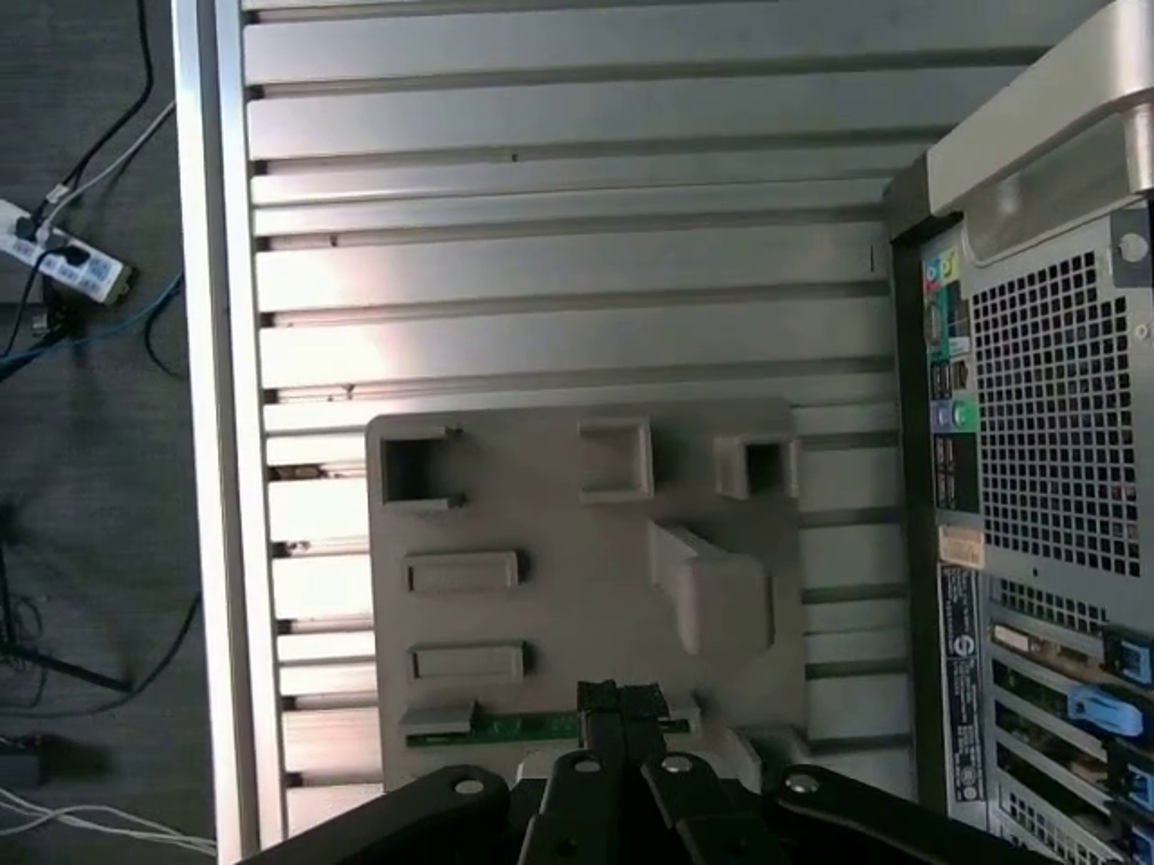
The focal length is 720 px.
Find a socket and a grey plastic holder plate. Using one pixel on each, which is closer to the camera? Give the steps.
Socket: pixel (101, 278), depth ≈ 115.9 cm
Grey plastic holder plate: pixel (531, 572), depth ≈ 36.1 cm
Depths: 36.1 < 115.9
Answer: grey plastic holder plate
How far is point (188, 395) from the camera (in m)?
1.193
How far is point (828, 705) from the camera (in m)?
0.370
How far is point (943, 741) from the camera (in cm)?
35.3
